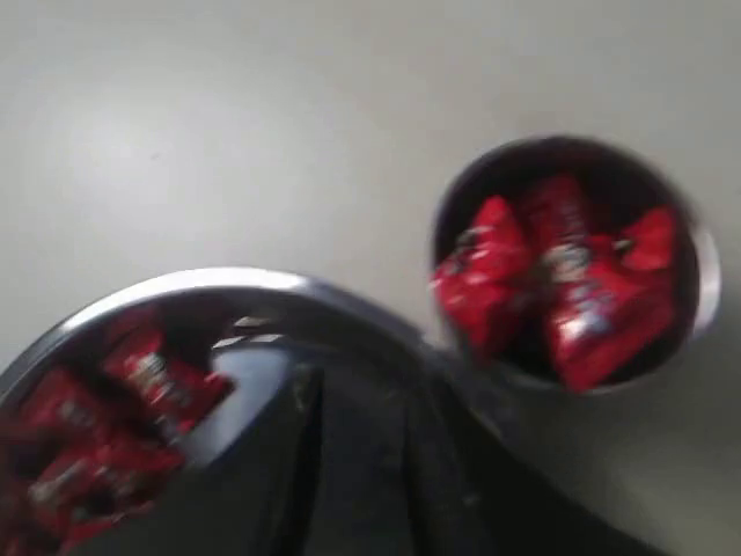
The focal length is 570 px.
In which direction and by how much should the end effector translate sideways to align with the red candy @ (178, 393)?
=> 7.2 centimeters to the left
Could you estimate how far the red candy @ (178, 393) is from the camera?
=> 22.3 centimeters
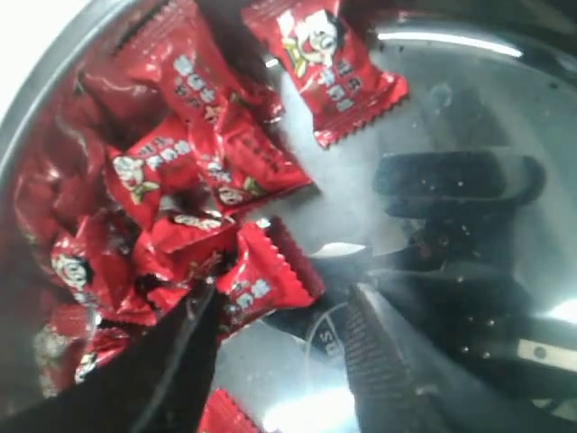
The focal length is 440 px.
In which direction and by how much should the end effector translate sideways to align with the red candy @ (271, 277)?
=> 0.4 centimeters to the left
Could you estimate how far the red candy @ (271, 277) is from the camera?
=> 12.2 centimeters
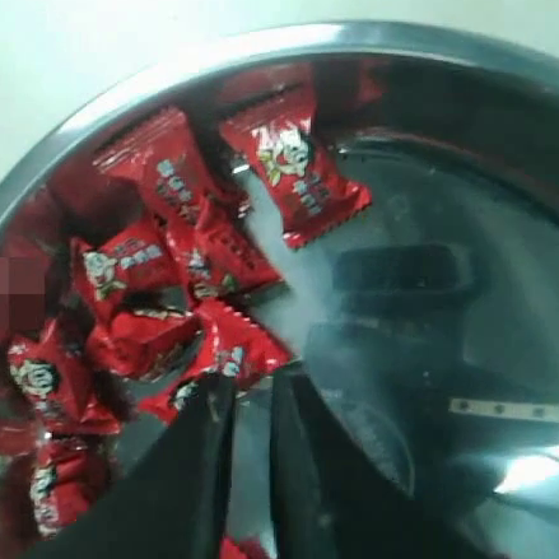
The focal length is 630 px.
In which direction and by how much should the end effector translate sideways to align with the red candy @ (315, 199)?
=> 1.7 centimeters to the right
Could you estimate how far the red candy @ (315, 199) is from the camera?
=> 17.6 centimeters
